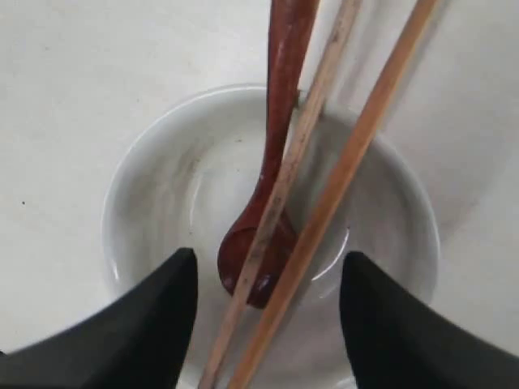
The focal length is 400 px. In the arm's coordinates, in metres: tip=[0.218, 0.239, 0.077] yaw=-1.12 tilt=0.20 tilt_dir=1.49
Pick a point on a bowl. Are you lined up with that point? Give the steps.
Bowl: pixel (182, 184)
Spot straight below the gripper: (282, 223)
Gap right in the image: about -0.049 m
Gap up in the image: about 0.011 m
Image right, in the arm's axes = (cos(yaw), sin(yaw)) = (cos(-1.12), sin(-1.12)) = (0.436, -0.900)
Image up, in the arm's axes = (-sin(yaw), cos(yaw)) = (0.900, 0.436)
Move = gap right * image right + gap up * image up = -0.049 * (0.436, -0.900) + 0.011 * (0.900, 0.436) = (-0.011, 0.049) m
New position = tip + move = (0.218, 0.239) + (-0.011, 0.049) = (0.207, 0.288) m
Length of the move = sqrt((-0.011)^2 + 0.049^2) = 0.050 m
Lined up (within 0.02 m)? 0.050 >= 0.02, so no
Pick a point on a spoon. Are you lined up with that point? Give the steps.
Spoon: pixel (293, 16)
Spot straight below the gripper: (282, 223)
Gap right in the image: about 0.003 m
Gap up in the image: about 0.078 m
Image right, in the arm's axes = (cos(yaw), sin(yaw)) = (cos(-1.12), sin(-1.12)) = (0.436, -0.900)
Image up, in the arm's axes = (-sin(yaw), cos(yaw)) = (0.900, 0.436)
Move = gap right * image right + gap up * image up = 0.003 * (0.436, -0.900) + 0.078 * (0.900, 0.436) = (0.072, 0.031) m
New position = tip + move = (0.218, 0.239) + (0.072, 0.031) = (0.290, 0.270) m
Length of the move = sqrt(0.072^2 + 0.031^2) = 0.078 m
Lined up (within 0.02 m)? 0.078 >= 0.02, so no
